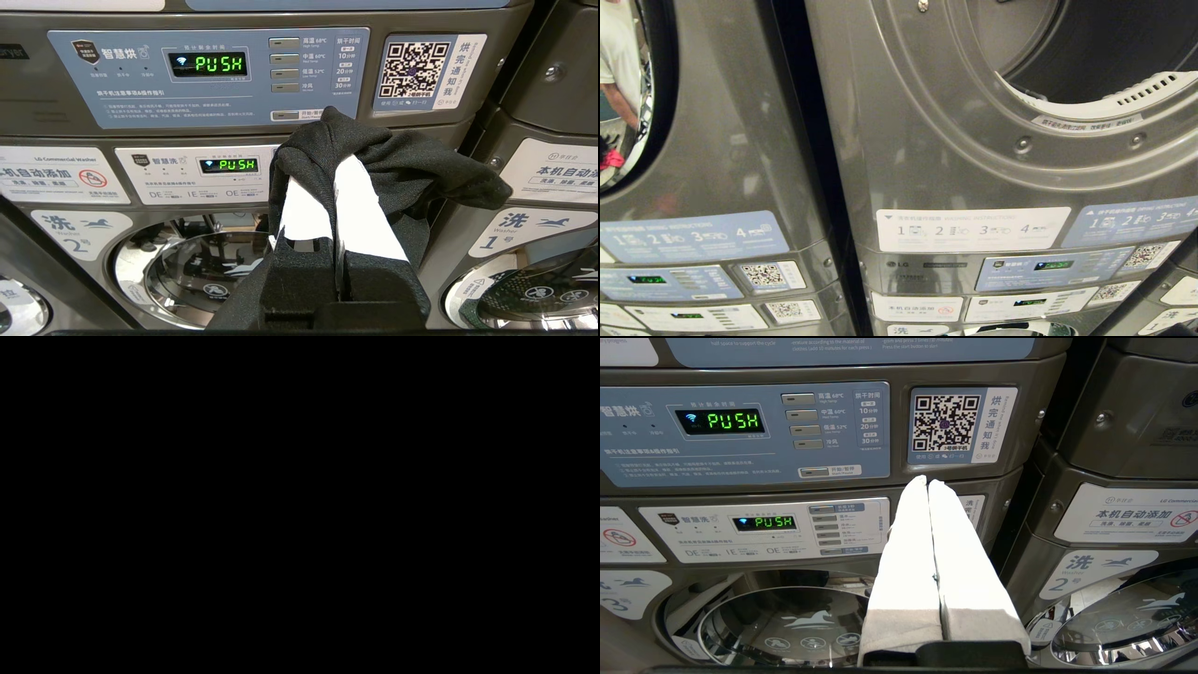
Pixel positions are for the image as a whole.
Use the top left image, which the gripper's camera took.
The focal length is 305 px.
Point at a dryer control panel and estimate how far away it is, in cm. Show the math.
Position in the image: (205, 75)
Edges: (73, 79), (362, 77)
Size in pixels = sqrt((362 - 73)^2 + (79 - 77)^2) = 289 px
Physical size: about 27.4 cm
Distance = focal length * physical size / size in pixels = 305 * 27.4 / 289 = 28.9 cm
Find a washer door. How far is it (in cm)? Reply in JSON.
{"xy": [205, 270], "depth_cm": 59.5}
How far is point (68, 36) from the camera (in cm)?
25.4
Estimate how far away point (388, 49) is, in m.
0.287
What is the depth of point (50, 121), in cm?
31.7
